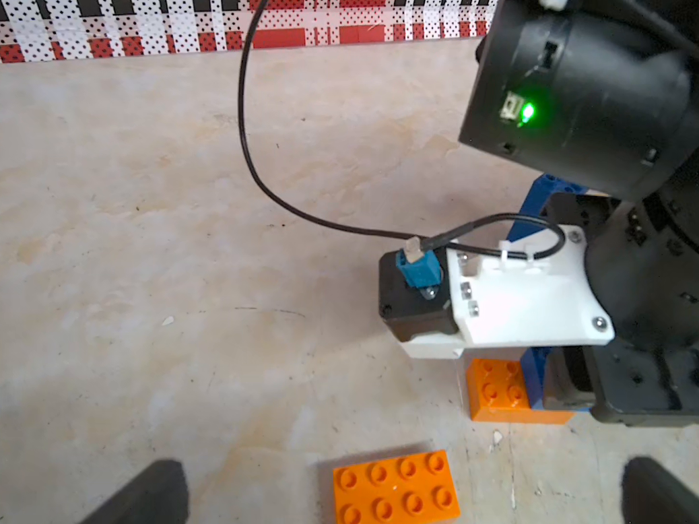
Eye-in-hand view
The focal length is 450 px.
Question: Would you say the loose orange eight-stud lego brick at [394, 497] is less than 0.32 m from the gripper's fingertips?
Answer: Yep.

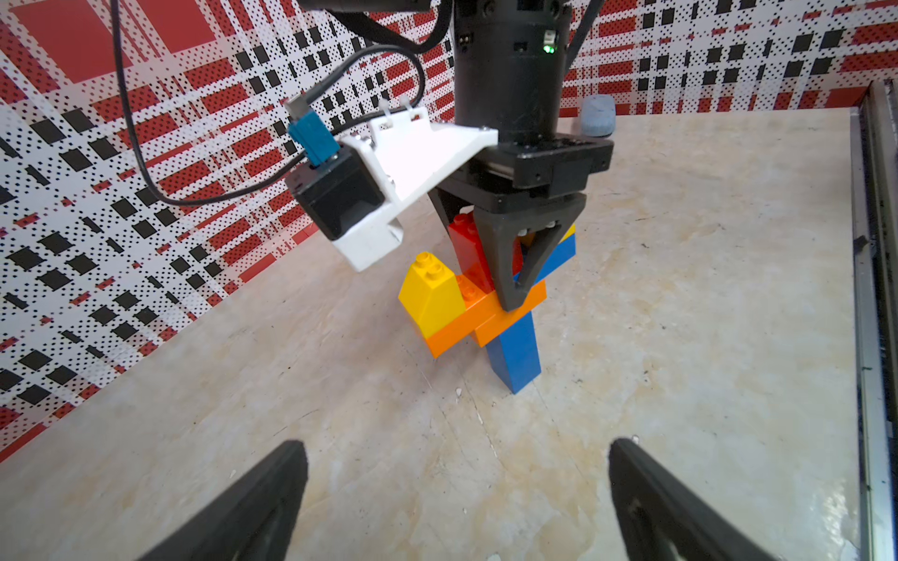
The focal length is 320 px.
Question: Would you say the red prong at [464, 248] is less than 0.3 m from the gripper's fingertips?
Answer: Yep.

